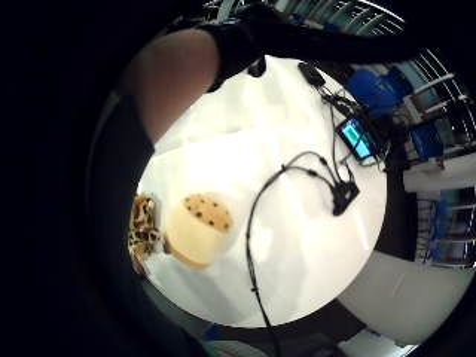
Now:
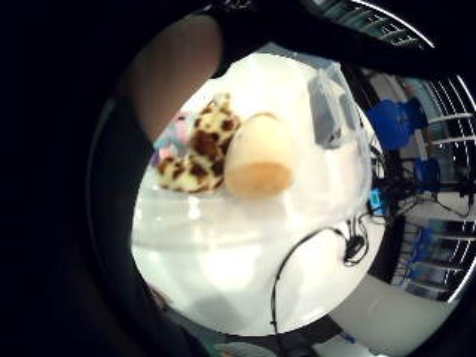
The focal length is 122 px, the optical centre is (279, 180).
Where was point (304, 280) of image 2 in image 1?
[282, 239]
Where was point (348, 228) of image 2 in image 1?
[328, 170]
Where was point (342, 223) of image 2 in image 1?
[317, 163]
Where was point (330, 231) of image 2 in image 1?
[303, 173]
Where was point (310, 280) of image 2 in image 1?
[291, 240]
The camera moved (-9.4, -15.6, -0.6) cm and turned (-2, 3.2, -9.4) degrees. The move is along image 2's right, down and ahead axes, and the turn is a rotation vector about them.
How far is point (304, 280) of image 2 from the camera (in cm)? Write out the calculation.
Same point in image 1: (282, 239)
Lens distortion: too large to triangulate
Depth: about 25.2 cm
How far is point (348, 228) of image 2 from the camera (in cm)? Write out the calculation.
Same point in image 1: (328, 170)
Lens distortion: too large to triangulate
Depth: about 30.7 cm
